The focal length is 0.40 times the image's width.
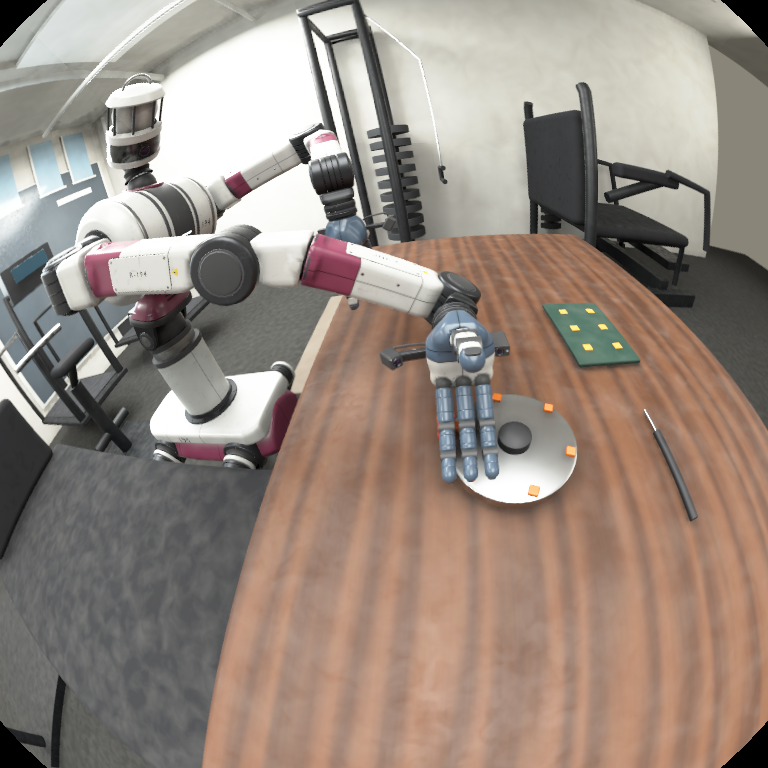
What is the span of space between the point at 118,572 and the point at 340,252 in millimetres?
743

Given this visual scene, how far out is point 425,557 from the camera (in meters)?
0.275

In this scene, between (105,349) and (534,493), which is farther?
(105,349)

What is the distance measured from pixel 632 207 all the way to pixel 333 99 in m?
3.488

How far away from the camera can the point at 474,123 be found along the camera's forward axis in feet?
7.055

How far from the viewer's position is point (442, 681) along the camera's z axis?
0.176 m

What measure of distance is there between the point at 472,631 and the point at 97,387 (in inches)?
108.03

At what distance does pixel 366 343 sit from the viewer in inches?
22.80

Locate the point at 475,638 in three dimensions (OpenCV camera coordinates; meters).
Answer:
(0.082, 0.229, 0.202)

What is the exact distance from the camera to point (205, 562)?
406mm

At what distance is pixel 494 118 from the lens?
2.076m

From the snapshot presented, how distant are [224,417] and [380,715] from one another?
79.2cm

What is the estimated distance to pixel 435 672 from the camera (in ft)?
0.603

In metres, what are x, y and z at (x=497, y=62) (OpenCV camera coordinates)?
(1.086, -3.076, 1.631)

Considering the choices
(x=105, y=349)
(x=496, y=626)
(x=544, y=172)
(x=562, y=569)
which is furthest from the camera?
(x=544, y=172)

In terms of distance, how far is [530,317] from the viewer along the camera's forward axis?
55.1cm

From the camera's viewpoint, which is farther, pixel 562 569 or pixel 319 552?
pixel 319 552

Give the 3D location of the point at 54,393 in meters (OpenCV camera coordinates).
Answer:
(-3.680, 0.106, 2.013)

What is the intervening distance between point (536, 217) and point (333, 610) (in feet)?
10.886

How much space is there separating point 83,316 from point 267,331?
5.020 feet

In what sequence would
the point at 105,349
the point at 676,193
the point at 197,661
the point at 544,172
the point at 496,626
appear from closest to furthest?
the point at 496,626, the point at 197,661, the point at 105,349, the point at 544,172, the point at 676,193

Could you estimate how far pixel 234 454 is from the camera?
2.442 ft

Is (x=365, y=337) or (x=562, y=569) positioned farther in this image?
(x=365, y=337)
